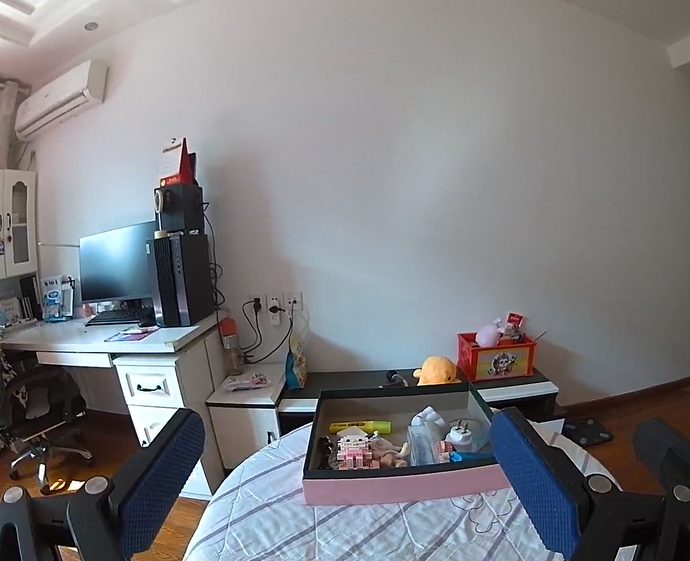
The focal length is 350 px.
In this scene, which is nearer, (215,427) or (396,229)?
(215,427)

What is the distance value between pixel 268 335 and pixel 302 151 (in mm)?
876

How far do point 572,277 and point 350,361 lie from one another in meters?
1.245

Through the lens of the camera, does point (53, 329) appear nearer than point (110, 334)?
No

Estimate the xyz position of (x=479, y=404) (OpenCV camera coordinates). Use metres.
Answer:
(0.227, 0.204, 0.524)

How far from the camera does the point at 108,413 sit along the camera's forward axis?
1.720 m

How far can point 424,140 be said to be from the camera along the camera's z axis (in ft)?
4.929

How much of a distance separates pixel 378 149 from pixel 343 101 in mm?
295

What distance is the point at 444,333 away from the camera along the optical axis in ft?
5.198

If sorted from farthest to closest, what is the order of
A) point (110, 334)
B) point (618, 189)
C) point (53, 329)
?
1. point (618, 189)
2. point (53, 329)
3. point (110, 334)

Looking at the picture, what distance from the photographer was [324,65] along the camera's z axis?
1.478 meters

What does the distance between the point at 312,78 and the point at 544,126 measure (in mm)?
1199

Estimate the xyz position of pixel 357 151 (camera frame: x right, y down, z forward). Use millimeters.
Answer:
(59, -594, 1518)

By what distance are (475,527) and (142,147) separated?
6.653 feet

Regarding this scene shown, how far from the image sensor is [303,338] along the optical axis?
1609 mm

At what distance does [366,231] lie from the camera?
61.12 inches

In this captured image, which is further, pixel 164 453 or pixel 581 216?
pixel 581 216

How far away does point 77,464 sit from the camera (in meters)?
1.260

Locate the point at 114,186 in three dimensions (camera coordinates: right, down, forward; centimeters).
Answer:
(-127.7, -55.2, 156.9)

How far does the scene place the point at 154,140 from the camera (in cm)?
153.8

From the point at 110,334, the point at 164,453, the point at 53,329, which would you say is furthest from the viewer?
the point at 53,329

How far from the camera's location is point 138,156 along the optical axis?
1.549m

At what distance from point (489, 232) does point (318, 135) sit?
3.002 feet
